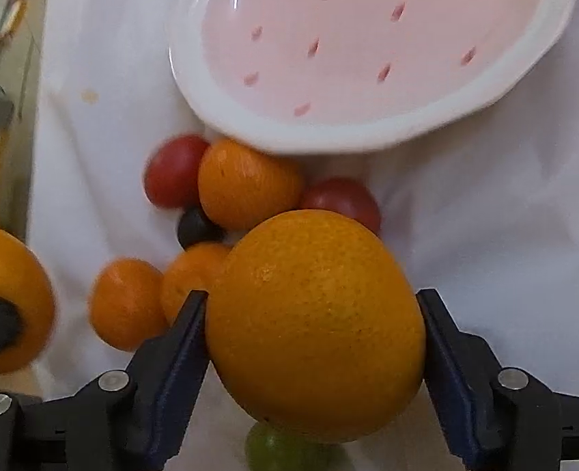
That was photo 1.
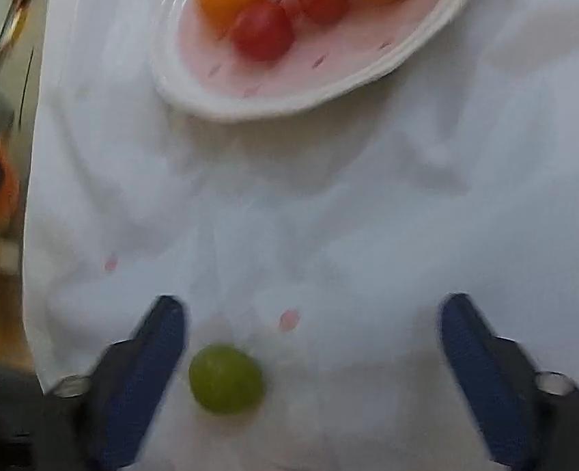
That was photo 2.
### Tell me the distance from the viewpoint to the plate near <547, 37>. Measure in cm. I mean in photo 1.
10.9

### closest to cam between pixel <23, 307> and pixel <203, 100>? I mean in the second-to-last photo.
pixel <23, 307>

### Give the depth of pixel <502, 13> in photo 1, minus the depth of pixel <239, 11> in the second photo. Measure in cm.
-6.6

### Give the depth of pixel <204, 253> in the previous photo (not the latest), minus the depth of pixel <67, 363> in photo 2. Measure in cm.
-6.0

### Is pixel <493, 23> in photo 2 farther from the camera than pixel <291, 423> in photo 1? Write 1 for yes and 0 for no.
1

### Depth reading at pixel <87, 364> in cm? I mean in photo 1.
21.0

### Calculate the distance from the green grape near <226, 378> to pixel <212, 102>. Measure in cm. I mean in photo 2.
12.5

